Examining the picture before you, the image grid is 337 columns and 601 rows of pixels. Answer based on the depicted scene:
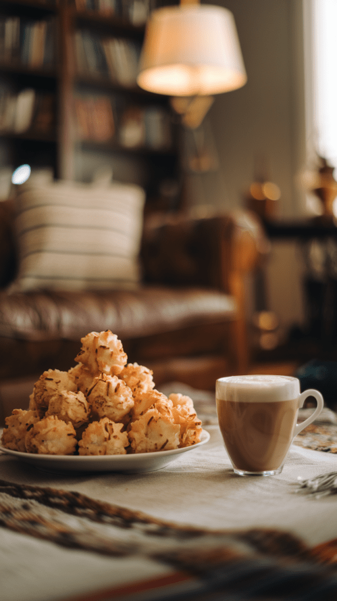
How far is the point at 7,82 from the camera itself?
131 inches

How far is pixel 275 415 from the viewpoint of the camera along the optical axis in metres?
0.57

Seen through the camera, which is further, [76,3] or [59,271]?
[76,3]

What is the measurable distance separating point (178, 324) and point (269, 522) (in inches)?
65.0

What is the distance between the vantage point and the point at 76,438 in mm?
587

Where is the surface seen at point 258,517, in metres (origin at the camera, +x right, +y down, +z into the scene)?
(0.07, 0.17, 0.45)

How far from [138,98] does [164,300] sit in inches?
88.8

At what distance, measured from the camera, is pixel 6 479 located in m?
0.58

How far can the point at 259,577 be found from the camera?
1.22 ft

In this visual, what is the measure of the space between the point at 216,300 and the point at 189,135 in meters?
2.18

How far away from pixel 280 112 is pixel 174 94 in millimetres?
1211

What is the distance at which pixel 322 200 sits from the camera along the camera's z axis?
3.19 meters

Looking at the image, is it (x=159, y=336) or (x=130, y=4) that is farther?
(x=130, y=4)

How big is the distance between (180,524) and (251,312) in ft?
12.2

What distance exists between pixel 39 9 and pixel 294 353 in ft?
8.00

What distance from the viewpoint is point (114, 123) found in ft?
12.0

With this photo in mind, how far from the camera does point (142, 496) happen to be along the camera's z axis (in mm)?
512

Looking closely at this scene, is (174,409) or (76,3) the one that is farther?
(76,3)

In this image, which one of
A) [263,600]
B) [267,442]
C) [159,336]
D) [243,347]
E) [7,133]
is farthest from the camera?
[7,133]

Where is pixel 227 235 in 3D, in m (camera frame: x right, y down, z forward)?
(0.24, -0.26, 2.32)

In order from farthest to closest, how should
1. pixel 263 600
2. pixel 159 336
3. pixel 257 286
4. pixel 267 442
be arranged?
pixel 257 286 > pixel 159 336 > pixel 267 442 > pixel 263 600

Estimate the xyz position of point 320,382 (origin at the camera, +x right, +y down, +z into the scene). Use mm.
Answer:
(312, 168, 1182)

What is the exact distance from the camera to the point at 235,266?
2.36 meters
